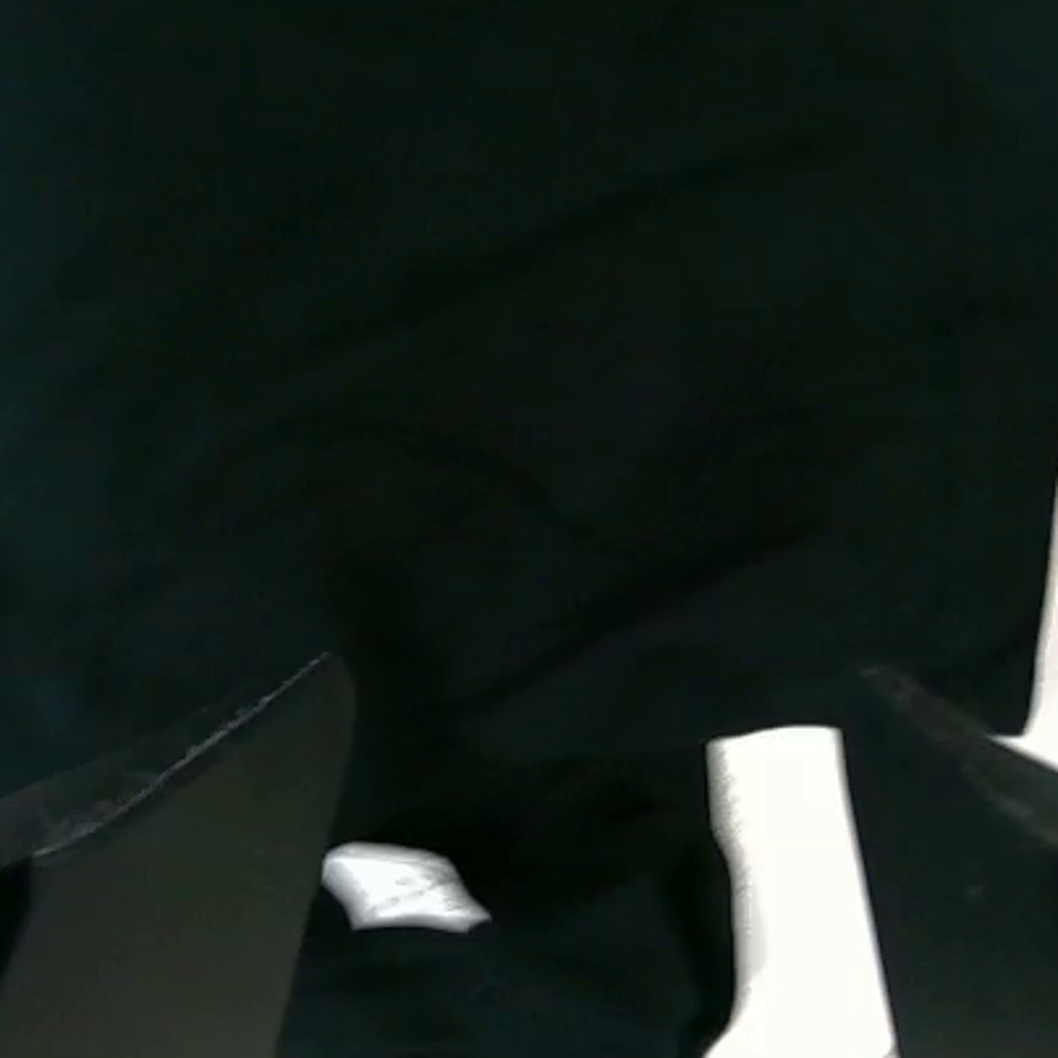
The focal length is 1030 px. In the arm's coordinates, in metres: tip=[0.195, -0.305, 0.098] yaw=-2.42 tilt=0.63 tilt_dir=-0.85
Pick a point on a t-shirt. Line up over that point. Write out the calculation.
T-shirt: at (483, 315)
Spot straight below the gripper: (602, 555)
Error right in the image ≈ -0.025 m
Error up in the image ≈ 0.052 m
Image right, in the arm's axes = (cos(yaw), sin(yaw)) = (cos(-2.42), sin(-2.42)) = (-0.751, -0.661)
Image up, in the arm's axes = (-sin(yaw), cos(yaw)) = (0.661, -0.751)
Move = error right × image right + error up × image up = -0.025 × (-0.751, -0.661) + 0.052 × (0.661, -0.751) = (0.053, -0.023) m
Target = tip + move = (0.195, -0.305) + (0.053, -0.023) = (0.248, -0.328) m
Length of the move = √(0.053² + (-0.023)²) = 0.058 m
Already lined up (within 0.02 m)? 0.058 ≥ 0.02, so no
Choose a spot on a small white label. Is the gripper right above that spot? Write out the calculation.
Small white label: at (394, 894)
Spot straight below the gripper: (602, 555)
Error right in the image ≈ -0.052 m
Error up in the image ≈ -0.086 m
Image right, in the arm's axes = (cos(yaw), sin(yaw)) = (cos(-2.42), sin(-2.42)) = (-0.751, -0.661)
Image up, in the arm's axes = (-sin(yaw), cos(yaw)) = (0.661, -0.751)
Move = error right × image right + error up × image up = -0.052 × (-0.751, -0.661) + (-0.086) × (0.661, -0.751) = (-0.018, 0.099) m
Target = tip + move = (0.195, -0.305) + (-0.018, 0.099) = (0.177, -0.206) m
Length of the move = √((-0.018)² + 0.099²) = 0.101 m
Lined up (within 0.02 m)? 0.101 ≥ 0.02, so no
